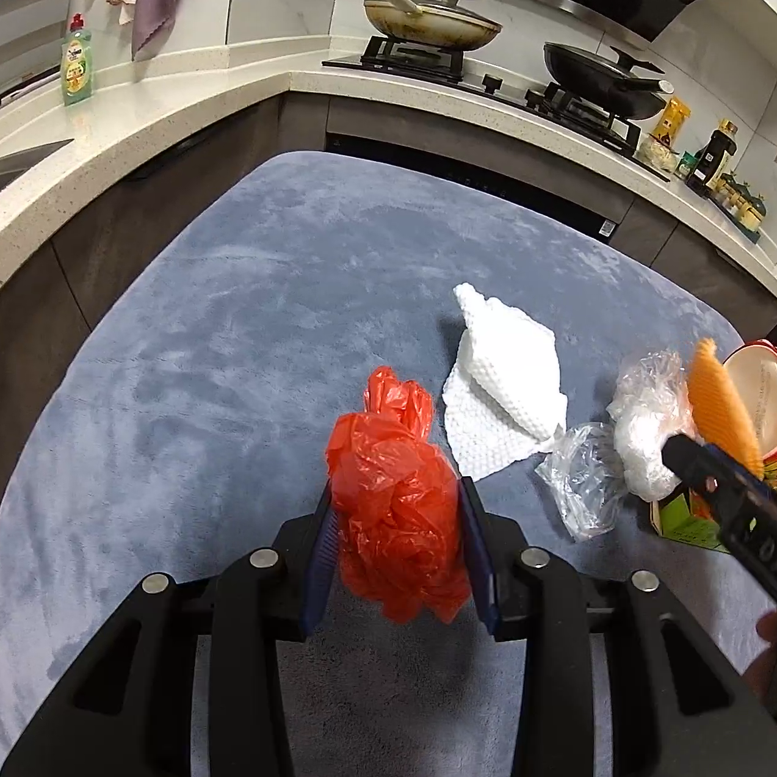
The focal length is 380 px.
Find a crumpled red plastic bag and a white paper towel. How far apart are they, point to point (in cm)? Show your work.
Crumpled red plastic bag: pixel (391, 457), depth ≈ 10.4 cm
White paper towel: pixel (501, 384), depth ≈ 18.5 cm
Offset in the image plane ≈ 5.8 cm
Depth offset = 18.5 - 10.4 = 8.1 cm
Distance = √(offset in the image plane² + depth offset²) = √(5.8² + 8.1²) = 10.0 cm
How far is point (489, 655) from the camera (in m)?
0.131
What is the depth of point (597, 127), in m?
0.617
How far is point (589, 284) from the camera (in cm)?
31.2
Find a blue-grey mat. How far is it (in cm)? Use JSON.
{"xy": [214, 359], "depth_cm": 18.6}
